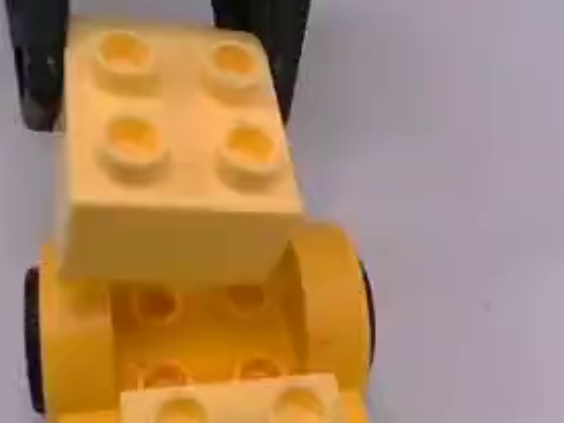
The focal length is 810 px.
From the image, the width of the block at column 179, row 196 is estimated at 0.032 m.
